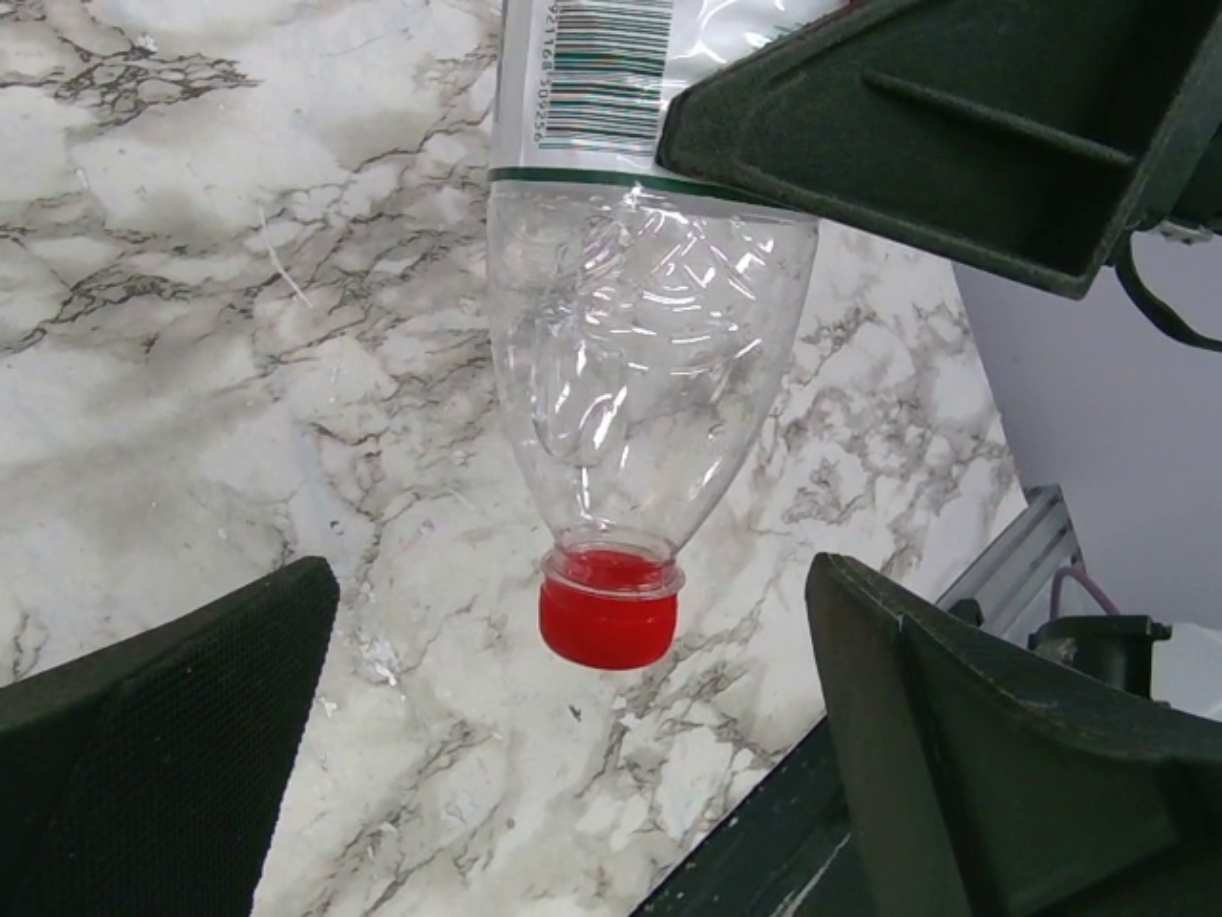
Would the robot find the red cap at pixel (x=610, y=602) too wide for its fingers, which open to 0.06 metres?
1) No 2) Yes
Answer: 1
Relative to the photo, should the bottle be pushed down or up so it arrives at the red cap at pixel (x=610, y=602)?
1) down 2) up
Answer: 1
